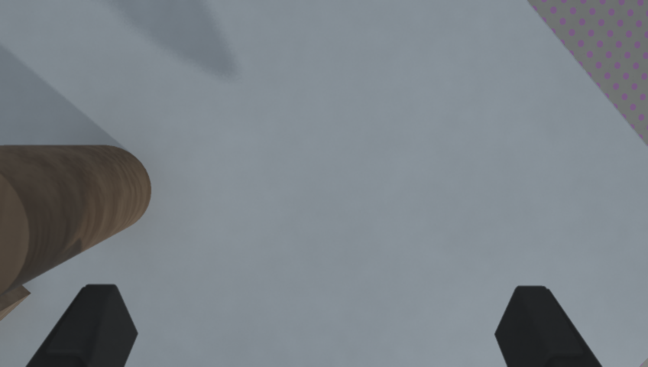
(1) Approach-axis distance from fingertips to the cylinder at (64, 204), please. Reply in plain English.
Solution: Around 0.8 cm forward.
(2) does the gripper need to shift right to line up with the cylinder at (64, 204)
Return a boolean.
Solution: false
